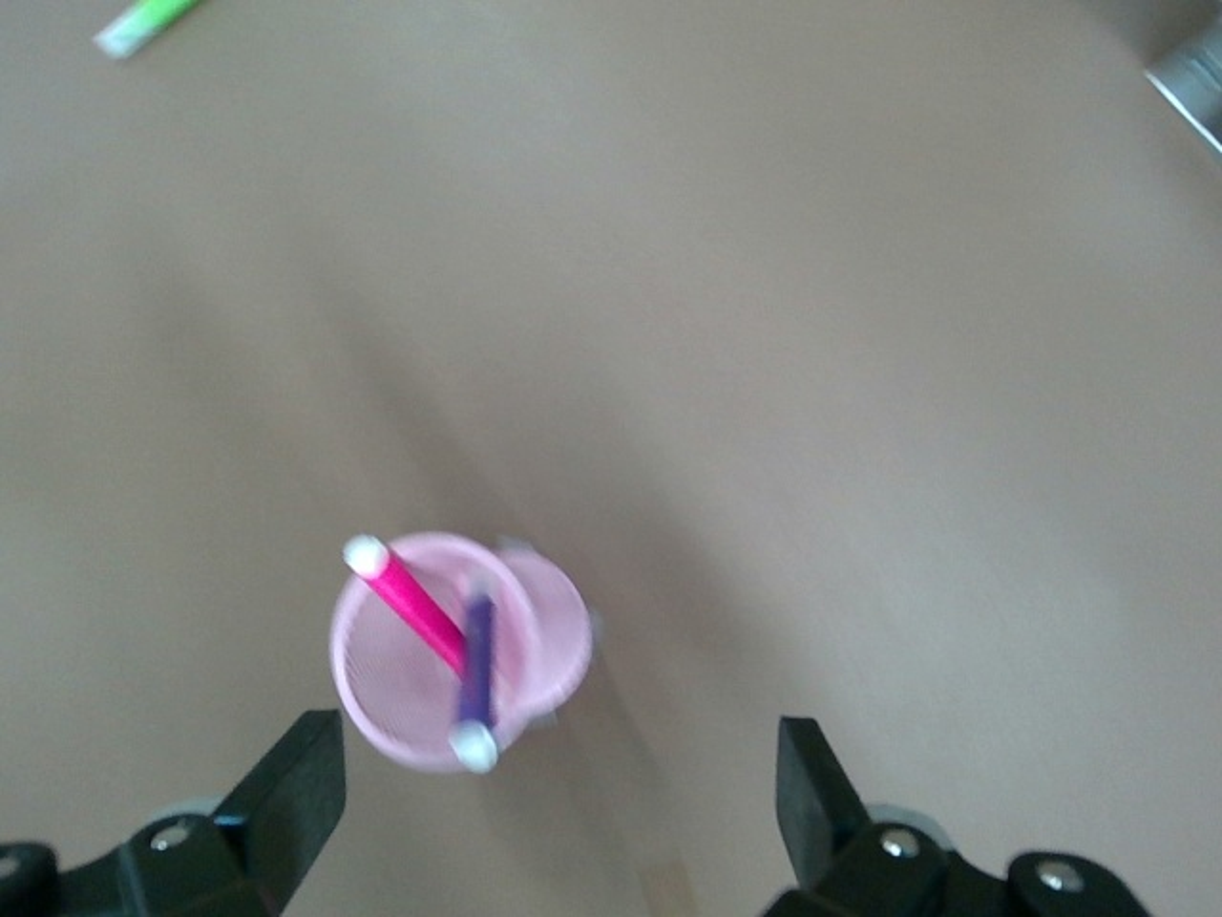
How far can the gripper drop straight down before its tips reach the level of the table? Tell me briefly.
The drop is 21.4 centimetres.
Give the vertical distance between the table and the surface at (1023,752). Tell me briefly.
Its height is 0.0 centimetres.
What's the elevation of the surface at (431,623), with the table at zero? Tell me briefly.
It's 9.1 centimetres up.
